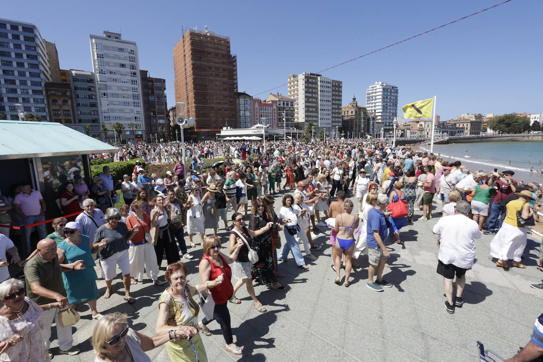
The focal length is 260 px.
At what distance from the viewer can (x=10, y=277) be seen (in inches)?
153

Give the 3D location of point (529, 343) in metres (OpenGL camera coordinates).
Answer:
(1.81, -1.14, -1.83)

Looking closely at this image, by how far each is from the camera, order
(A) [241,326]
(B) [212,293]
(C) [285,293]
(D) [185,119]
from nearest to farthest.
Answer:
(B) [212,293]
(A) [241,326]
(C) [285,293]
(D) [185,119]

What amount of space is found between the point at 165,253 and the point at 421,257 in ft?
17.5

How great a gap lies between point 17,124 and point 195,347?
7.55 meters

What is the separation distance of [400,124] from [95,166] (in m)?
25.5

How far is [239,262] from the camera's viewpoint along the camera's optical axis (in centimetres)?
377

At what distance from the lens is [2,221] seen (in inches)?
199

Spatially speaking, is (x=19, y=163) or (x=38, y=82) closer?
(x=19, y=163)

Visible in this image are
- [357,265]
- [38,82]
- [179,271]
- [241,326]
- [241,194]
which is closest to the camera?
[179,271]

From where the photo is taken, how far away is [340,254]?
4.55m

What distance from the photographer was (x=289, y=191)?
39.3 ft

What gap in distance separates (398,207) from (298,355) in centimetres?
395

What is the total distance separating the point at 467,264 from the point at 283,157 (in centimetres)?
1234

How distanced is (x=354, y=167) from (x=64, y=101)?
79.3 metres

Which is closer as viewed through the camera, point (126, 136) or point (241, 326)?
point (241, 326)

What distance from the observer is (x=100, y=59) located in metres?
70.1

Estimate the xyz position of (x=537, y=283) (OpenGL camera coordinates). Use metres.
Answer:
(4.52, -1.75, -4.41)

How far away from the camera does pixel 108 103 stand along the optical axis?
72062 mm

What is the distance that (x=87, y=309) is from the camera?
4070 mm

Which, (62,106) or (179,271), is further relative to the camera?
(62,106)

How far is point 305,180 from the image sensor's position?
6.52 metres

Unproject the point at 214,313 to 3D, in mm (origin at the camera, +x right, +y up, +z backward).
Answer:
(-668, -1567, -3061)
